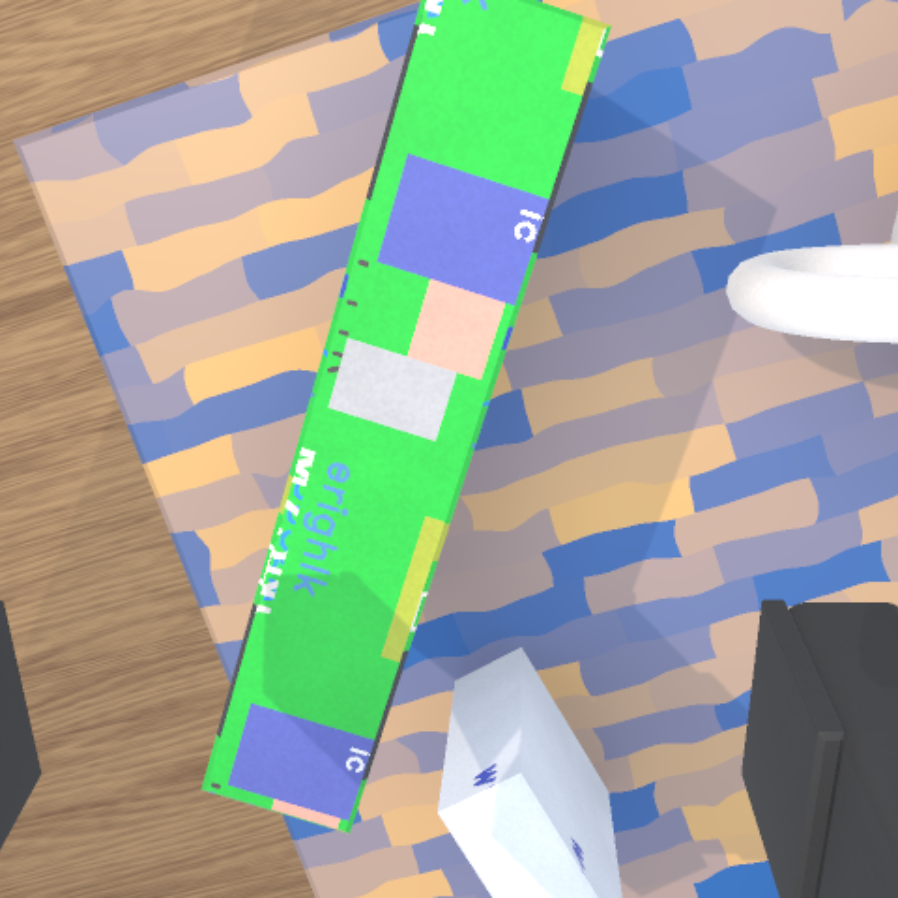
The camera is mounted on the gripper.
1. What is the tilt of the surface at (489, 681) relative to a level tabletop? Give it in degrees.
90°.
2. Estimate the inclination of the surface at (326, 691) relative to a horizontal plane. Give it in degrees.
0°.
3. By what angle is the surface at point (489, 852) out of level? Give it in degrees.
0°.
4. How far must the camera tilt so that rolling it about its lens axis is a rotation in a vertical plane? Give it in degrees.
75°.
